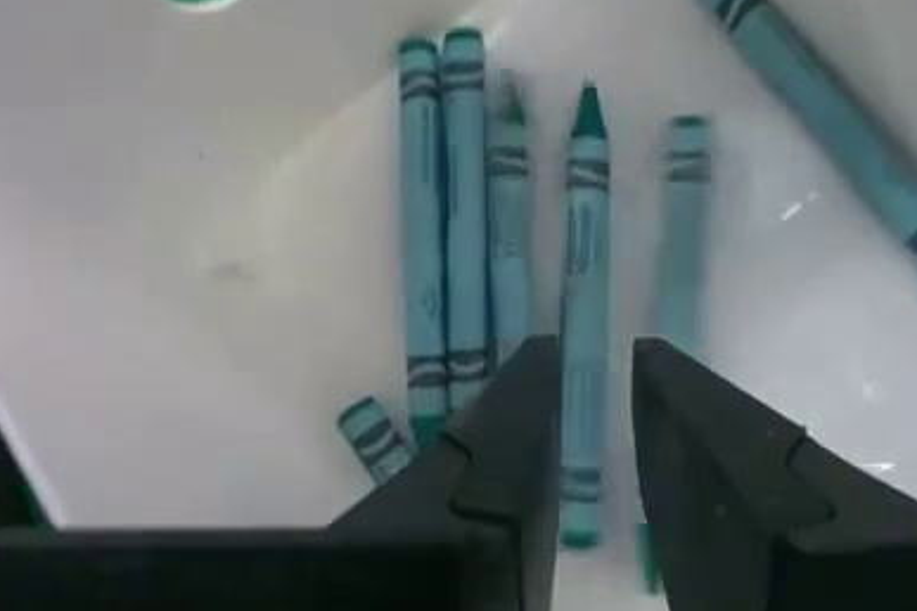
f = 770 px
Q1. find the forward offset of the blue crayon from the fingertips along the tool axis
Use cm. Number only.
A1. 4.6

